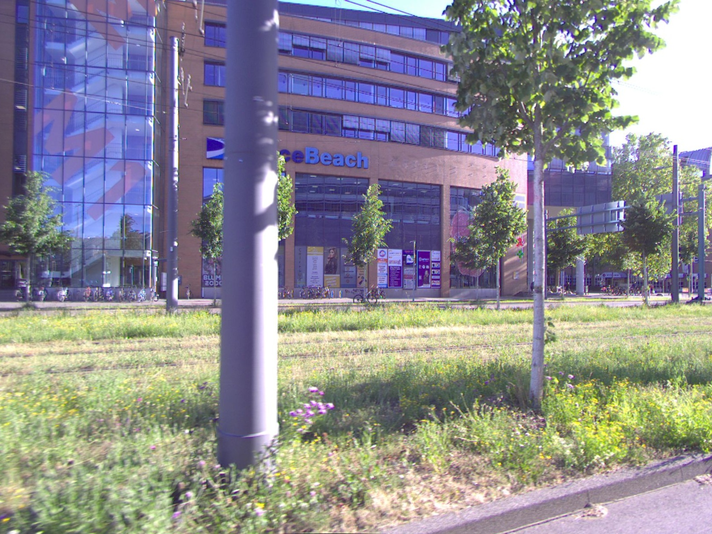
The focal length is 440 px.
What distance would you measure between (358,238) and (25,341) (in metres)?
22.0

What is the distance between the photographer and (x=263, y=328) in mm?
2780

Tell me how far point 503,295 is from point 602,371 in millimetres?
31818

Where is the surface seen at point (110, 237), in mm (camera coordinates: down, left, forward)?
(-2114, 18493, 32100)

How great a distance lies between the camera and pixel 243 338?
11.0 meters

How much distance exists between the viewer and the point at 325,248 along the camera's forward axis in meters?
38.5

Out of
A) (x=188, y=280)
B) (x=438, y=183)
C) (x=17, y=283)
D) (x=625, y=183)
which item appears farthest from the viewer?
(x=625, y=183)

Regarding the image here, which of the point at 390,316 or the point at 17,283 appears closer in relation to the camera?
the point at 390,316

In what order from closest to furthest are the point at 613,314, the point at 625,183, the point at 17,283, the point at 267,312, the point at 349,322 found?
the point at 267,312 → the point at 349,322 → the point at 613,314 → the point at 17,283 → the point at 625,183

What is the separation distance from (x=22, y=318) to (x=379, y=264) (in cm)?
3060

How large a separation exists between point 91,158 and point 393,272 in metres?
26.2

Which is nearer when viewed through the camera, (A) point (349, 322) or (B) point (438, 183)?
(A) point (349, 322)

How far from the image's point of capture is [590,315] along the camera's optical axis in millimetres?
19127

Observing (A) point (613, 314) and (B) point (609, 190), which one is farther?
(B) point (609, 190)

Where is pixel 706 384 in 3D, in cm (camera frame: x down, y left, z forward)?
(141, -434, 564)

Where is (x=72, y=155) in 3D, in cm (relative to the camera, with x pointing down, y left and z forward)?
(-757, 2001, 3009)

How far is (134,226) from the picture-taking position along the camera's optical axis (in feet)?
112

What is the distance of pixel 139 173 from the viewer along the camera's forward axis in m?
31.0

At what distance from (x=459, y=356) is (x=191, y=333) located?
745cm

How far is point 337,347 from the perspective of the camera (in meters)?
9.56

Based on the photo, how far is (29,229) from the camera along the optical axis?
21787mm

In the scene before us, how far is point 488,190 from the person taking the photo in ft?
67.7

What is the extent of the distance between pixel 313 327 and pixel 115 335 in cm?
545
